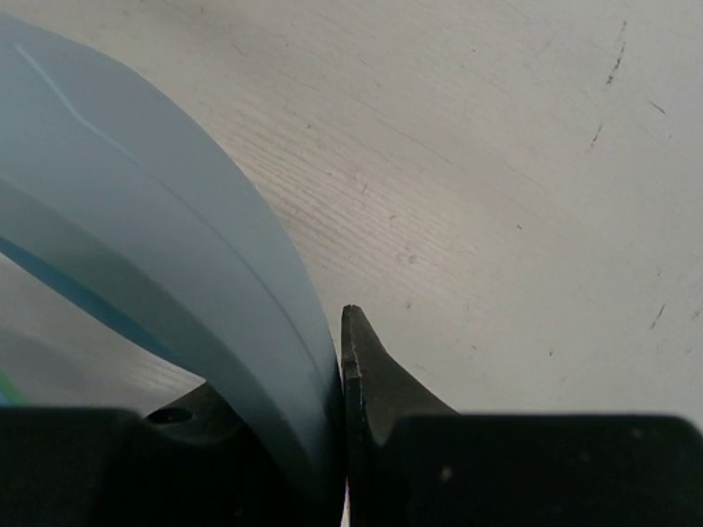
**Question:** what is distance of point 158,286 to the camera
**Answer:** 2.4 inches

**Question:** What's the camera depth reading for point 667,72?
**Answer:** 11.0 inches

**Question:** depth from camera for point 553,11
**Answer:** 10.4 inches

